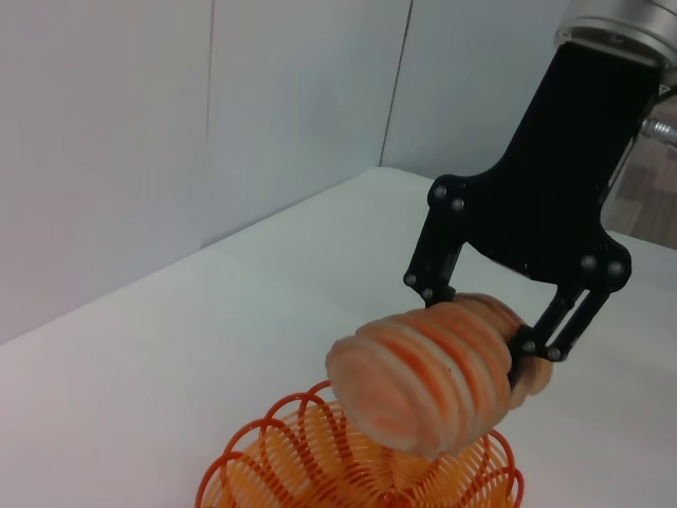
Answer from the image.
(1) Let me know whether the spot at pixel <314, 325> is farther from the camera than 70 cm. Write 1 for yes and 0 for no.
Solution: 0
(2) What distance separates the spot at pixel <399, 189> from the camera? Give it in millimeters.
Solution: 800 mm
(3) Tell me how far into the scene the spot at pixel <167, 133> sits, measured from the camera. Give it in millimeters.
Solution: 490 mm
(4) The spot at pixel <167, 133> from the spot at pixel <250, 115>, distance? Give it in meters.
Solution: 0.104 m
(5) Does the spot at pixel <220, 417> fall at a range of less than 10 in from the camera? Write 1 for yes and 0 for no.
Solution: 0
